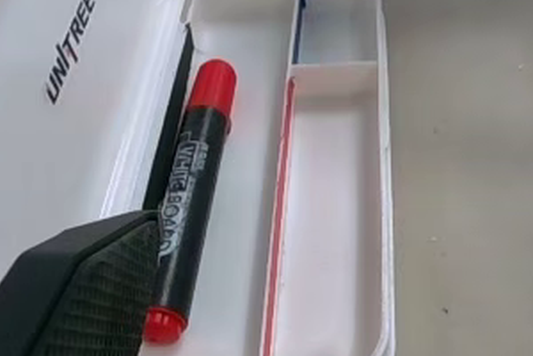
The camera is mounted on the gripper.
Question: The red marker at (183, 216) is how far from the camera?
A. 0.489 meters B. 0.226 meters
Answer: B. 0.226 meters

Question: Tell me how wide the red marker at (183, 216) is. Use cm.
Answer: 1.5 centimeters

